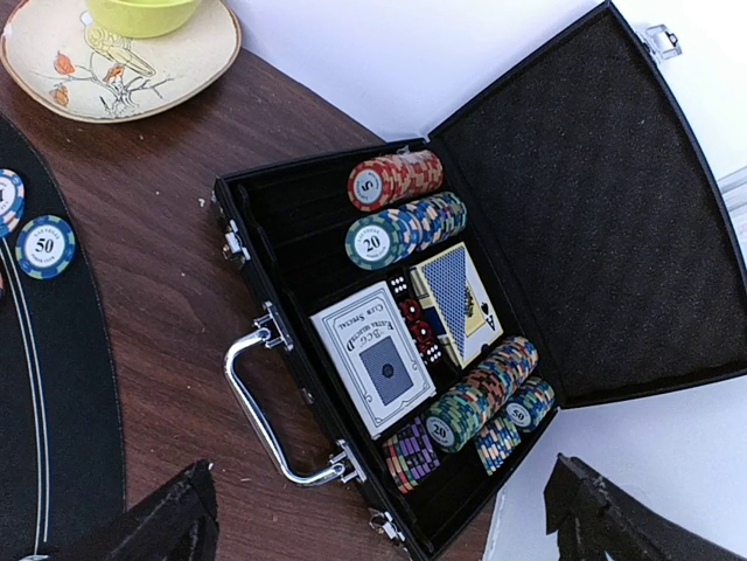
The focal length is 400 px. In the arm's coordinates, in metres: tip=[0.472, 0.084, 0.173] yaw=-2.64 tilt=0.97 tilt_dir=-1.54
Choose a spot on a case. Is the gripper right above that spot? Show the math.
Case: pixel (600, 240)
Going straight down, the gripper lands at: (241, 457)
Gap right in the picture ≈ 0.227 m
Gap up in the picture ≈ 0.152 m
Picture right, in the arm's axes = (cos(yaw), sin(yaw)) = (cos(-2.64), sin(-2.64)) = (-0.877, -0.481)
Picture up, in the arm's axes = (-sin(yaw), cos(yaw)) = (0.481, -0.877)
Move = gap right × picture right + gap up × picture up = 0.227 × (-0.877, -0.481) + 0.152 × (0.481, -0.877) = (-0.126, -0.242) m
Goal = tip + move = (0.472, 0.084) + (-0.126, -0.242) = (0.346, -0.158) m
Distance to move = √((-0.126)² + (-0.242)²) = 0.273 m
Lined up (within 0.02 m)? 0.273 ≥ 0.02, so no
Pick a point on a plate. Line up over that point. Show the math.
Plate: pixel (91, 75)
Going straight down, the gripper lands at: (241, 457)
Gap right in the picture ≈ -0.163 m
Gap up in the picture ≈ 0.239 m
Picture right, in the arm's axes = (cos(yaw), sin(yaw)) = (cos(-2.64), sin(-2.64)) = (-0.877, -0.481)
Picture up, in the arm's axes = (-sin(yaw), cos(yaw)) = (0.481, -0.877)
Move = gap right × picture right + gap up × picture up = -0.163 × (-0.877, -0.481) + 0.239 × (0.481, -0.877) = (0.258, -0.131) m
Goal = tip + move = (0.472, 0.084) + (0.258, -0.131) = (0.730, -0.047) m
Distance to move = √(0.258² + (-0.131)²) = 0.289 m
Lined up already (within 0.02 m)? 0.289 ≥ 0.02, so no
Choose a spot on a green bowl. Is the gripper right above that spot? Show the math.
Green bowl: pixel (133, 18)
Going straight down, the gripper lands at: (241, 457)
Gap right in the picture ≈ -0.145 m
Gap up in the picture ≈ 0.270 m
Picture right, in the arm's axes = (cos(yaw), sin(yaw)) = (cos(-2.64), sin(-2.64)) = (-0.877, -0.481)
Picture up, in the arm's axes = (-sin(yaw), cos(yaw)) = (0.481, -0.877)
Move = gap right × picture right + gap up × picture up = -0.145 × (-0.877, -0.481) + 0.270 × (0.481, -0.877) = (0.257, -0.167) m
Goal = tip + move = (0.472, 0.084) + (0.257, -0.167) = (0.729, -0.083) m
Distance to move = √(0.257² + (-0.167)²) = 0.306 m
Lined up (within 0.02 m)? 0.306 ≥ 0.02, so no
